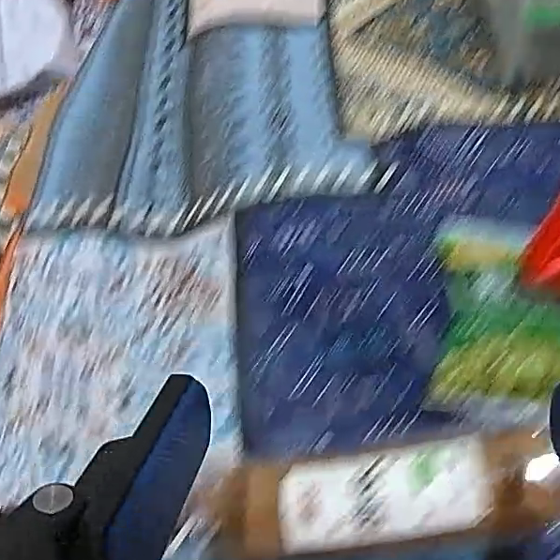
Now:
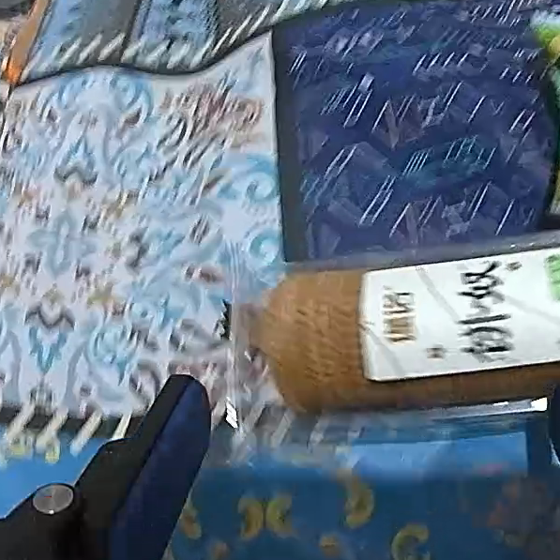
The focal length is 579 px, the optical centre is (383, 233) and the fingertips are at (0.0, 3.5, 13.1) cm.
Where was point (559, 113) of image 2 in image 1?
[448, 315]
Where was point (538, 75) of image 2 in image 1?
[441, 274]
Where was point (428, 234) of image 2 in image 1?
[342, 408]
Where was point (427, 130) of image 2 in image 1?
[348, 319]
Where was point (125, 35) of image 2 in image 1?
[112, 196]
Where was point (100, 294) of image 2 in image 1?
[96, 430]
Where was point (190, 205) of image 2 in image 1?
[165, 366]
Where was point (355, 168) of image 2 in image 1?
[293, 346]
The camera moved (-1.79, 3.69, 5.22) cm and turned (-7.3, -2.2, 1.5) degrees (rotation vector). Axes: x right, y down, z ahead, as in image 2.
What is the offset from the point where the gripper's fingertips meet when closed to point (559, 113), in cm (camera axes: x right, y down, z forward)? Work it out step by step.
Same point in image 1: (448, 315)
Lens distortion: small
With the camera's turn undone = (448, 315) rotated by (7.3, 2.2, -1.5) degrees = (471, 239)
Parallax in y = 239 − 113 = 126 px
Pixels from centre = 239 − 233 = 6 px
Depth = (focal length × move down − pixels from centre × move ahead) / parallax = (579 × 3.69 − 6 × 5.22) / 126 = (2136.51 − 31.32) / 126 = 2105.19 / 126 = 16.7 cm
Right of the camera ≈ 5.4 cm
Down from the camera ≈ -3.7 cm
From the fingertips = (right, down, depth) − fingertips = (5.4, -3.7, 16.7) − (0.0, 3.5, 13.1) = (5.4, -7.2, 3.6) cm
Would the fingertips close on that exact spot? no
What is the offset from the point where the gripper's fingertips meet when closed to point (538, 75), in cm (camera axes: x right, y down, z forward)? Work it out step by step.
Same point in image 1: (441, 274)
Lens distortion: large, but it has little effect on this depth
With the camera's turn undone = (441, 274) rotated by (7.3, 2.2, -1.5) degrees = (464, 198)
Parallax in y = 198 − 75 = 123 px
Pixels from centre = 198 − 233 = -35 px
Depth = (focal length × move down − pixels from centre × move ahead) / parallax = (579 × 3.69 − (-35) × 5.22) / 123 = (2136.51 − (-182.7)) / 123 = 2319.21 / 123 = 18.9 cm
Right of the camera ≈ 5.4 cm
Down from the camera ≈ -5.4 cm
From the fingertips = (right, down, depth) − fingertips = (5.4, -5.4, 18.9) − (0.0, 3.5, 13.1) = (5.4, -8.9, 5.8) cm
Would the fingertips close on that exact spot? no
